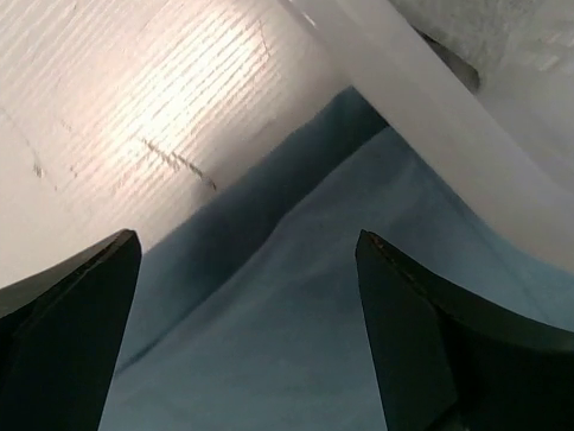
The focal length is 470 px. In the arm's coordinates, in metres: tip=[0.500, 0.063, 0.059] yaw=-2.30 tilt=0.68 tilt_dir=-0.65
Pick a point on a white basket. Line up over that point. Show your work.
White basket: at (542, 152)
Going straight down, the gripper lands at: (259, 209)
Error right in the picture ~ 0.074 m
Error up in the picture ~ 0.034 m
Picture right, in the arm's axes = (cos(yaw), sin(yaw)) = (cos(-2.30), sin(-2.30)) = (-0.666, -0.746)
Picture up, in the arm's axes = (-sin(yaw), cos(yaw)) = (0.746, -0.666)
Move = error right * picture right + error up * picture up = 0.074 * (-0.666, -0.746) + 0.034 * (0.746, -0.666) = (-0.024, -0.078) m
Target = tip + move = (0.500, 0.063) + (-0.024, -0.078) = (0.476, -0.015) m
Length of the move = sqrt((-0.024)**2 + (-0.078)**2) = 0.082 m
Lined up already (within 0.02 m)? 0.082 >= 0.02, so no
